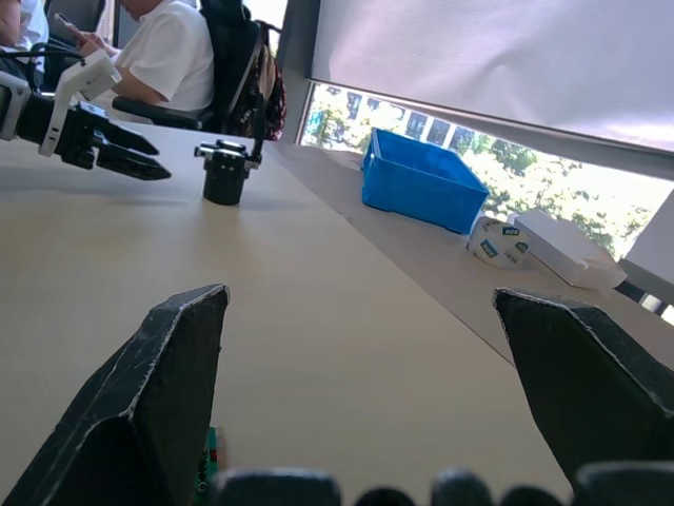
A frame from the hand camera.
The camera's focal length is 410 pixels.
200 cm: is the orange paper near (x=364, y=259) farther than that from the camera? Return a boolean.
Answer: Not in view.
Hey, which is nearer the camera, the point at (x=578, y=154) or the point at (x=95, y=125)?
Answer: The point at (x=95, y=125).
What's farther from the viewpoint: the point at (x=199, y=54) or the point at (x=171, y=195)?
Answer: The point at (x=199, y=54).
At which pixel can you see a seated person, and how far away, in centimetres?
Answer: (x=159, y=54), 113.8 cm
